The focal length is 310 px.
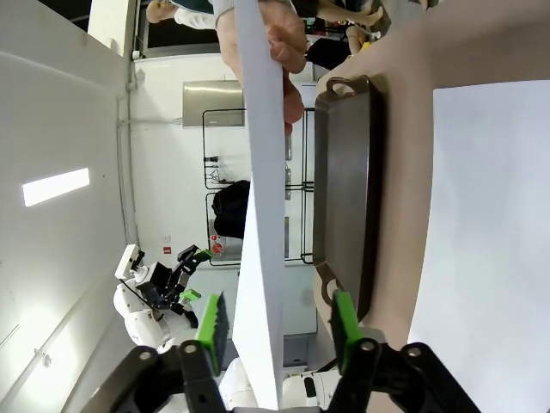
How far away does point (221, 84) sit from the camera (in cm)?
394.2

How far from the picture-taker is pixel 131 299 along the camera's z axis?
597 mm

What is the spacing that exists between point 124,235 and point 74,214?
1.340 meters

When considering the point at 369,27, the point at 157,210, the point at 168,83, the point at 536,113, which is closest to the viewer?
the point at 536,113

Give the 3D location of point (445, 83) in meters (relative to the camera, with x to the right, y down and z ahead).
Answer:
(0.160, -0.126, 0.246)

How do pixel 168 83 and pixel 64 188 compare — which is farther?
pixel 168 83

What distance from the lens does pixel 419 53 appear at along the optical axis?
28.1 centimetres

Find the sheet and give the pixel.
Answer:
(262, 214)

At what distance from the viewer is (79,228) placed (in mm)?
2742

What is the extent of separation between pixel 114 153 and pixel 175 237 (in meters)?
1.529

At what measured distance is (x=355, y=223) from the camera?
508 mm

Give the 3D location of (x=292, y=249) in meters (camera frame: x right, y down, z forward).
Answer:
(0.234, 0.524, 4.729)

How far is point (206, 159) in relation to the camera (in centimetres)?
417.8

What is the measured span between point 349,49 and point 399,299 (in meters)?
2.594

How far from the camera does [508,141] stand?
0.590ft

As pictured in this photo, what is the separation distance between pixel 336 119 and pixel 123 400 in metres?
0.586

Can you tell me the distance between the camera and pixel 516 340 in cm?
16.8

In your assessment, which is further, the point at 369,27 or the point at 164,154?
the point at 164,154
